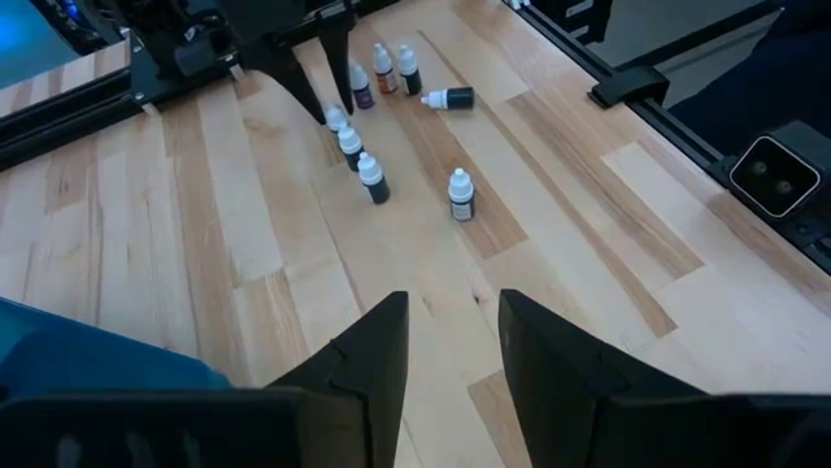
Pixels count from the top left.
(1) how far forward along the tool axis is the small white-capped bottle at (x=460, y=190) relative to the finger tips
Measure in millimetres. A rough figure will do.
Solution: 196
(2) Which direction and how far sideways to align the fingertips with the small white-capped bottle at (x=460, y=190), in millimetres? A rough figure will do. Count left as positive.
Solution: -19
